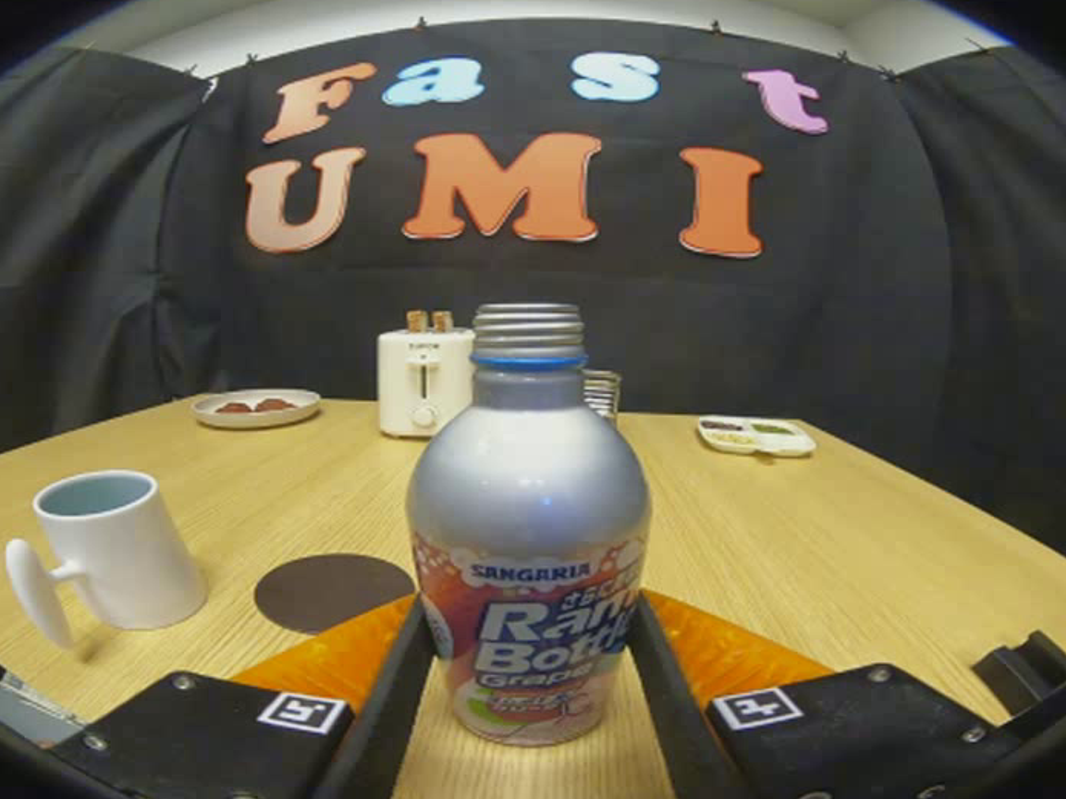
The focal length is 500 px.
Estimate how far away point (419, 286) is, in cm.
96.1
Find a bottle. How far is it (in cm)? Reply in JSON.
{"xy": [526, 529], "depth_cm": 10.8}
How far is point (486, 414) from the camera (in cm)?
12.1
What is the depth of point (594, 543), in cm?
11.1
